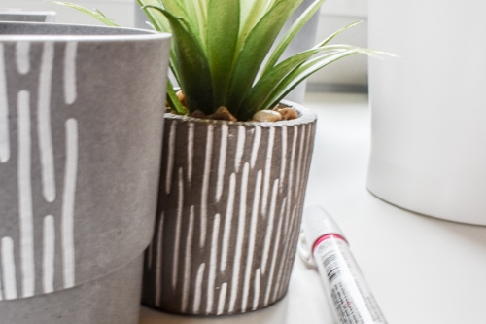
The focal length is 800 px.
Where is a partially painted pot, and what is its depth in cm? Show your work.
Position in the image: (227, 214)
Opposite edges: (190, 313), (290, 103)
Size in pixels = sqrt((290 - 190)^2 + (313 - 103)^2) = 233 px
True size: about 10.5 cm
Depth = focal length * true size / size in pixels = 800 * 10.5 / 233 = 36.1 cm
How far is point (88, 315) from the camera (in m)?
0.30
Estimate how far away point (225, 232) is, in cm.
36.0
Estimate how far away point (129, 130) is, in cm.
28.4
